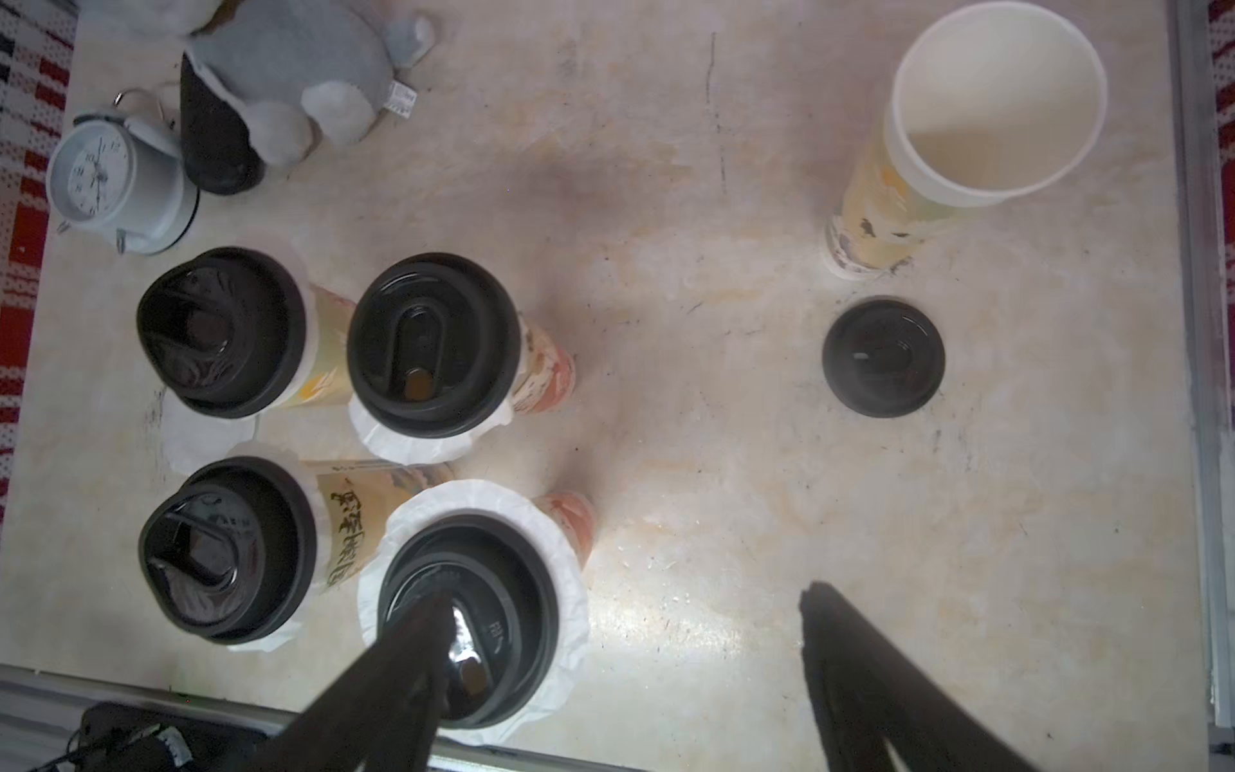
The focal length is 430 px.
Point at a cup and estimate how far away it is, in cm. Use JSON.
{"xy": [997, 108], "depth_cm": 20.7}
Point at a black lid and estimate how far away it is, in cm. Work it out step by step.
Position in the image: (435, 320)
Opposite edges: (348, 345), (519, 345)
Size in pixels = 519 - 348 = 171 px
Actual size ~ 8.3 cm
Distance = focal length * actual size / size in pixels = 430 * 8.3 / 171 = 20.9 cm
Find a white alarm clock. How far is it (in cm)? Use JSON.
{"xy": [122, 191], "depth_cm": 42.2}
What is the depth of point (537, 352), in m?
0.269
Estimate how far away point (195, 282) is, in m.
0.237
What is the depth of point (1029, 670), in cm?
32.3
